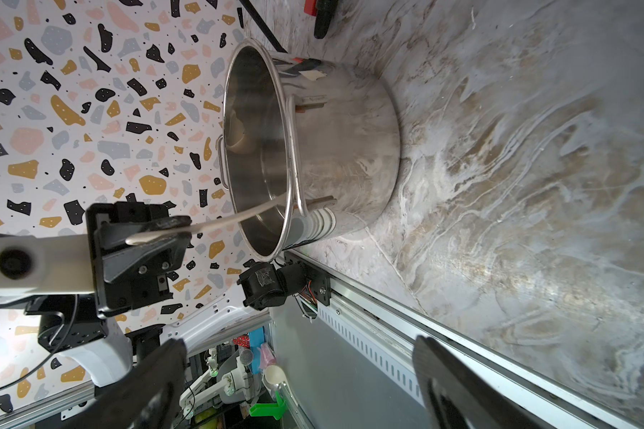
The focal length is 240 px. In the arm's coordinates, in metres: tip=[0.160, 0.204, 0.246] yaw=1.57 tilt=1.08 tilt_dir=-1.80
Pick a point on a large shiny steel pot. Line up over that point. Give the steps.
Large shiny steel pot: pixel (350, 148)
Going straight down, the gripper lands at: (545, 241)
Gap right in the image ≈ -0.149 m
Gap up in the image ≈ 0.069 m
Image right, in the arm's axes = (cos(yaw), sin(yaw)) = (cos(1.57), sin(1.57)) = (0.001, 1.000)
Image up, in the arm's axes = (-sin(yaw), cos(yaw)) = (-1.000, 0.001)
Move = gap right × image right + gap up × image up = -0.149 × (0.001, 1.000) + 0.069 × (-1.000, 0.001) = (-0.069, -0.149) m
Goal = tip + move = (0.160, 0.204) + (-0.069, -0.149) = (0.091, 0.055) m
Length of the move = √((-0.069)² + (-0.149)²) = 0.164 m
Lined up already (within 0.02 m)? 0.164 ≥ 0.02, so no
